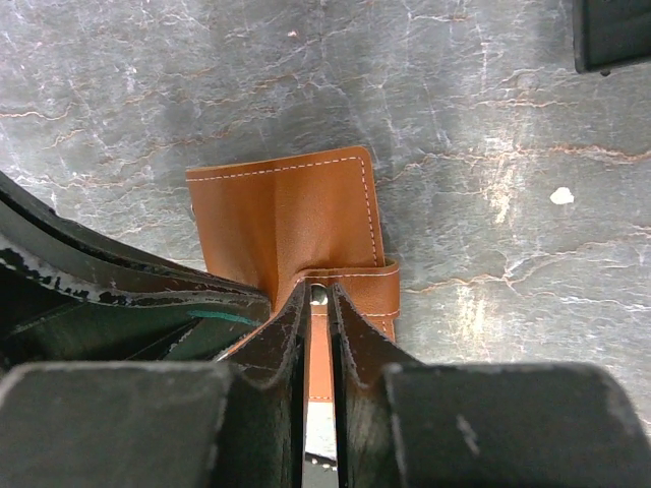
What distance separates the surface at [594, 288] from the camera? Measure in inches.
5.8 inches.
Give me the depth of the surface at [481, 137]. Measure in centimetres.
14.0 centimetres.
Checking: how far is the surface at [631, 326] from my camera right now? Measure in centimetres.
14.8 centimetres.
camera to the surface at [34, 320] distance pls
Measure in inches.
3.3 inches.
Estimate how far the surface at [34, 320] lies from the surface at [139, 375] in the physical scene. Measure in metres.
0.067 metres.
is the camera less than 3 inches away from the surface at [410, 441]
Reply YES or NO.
YES.
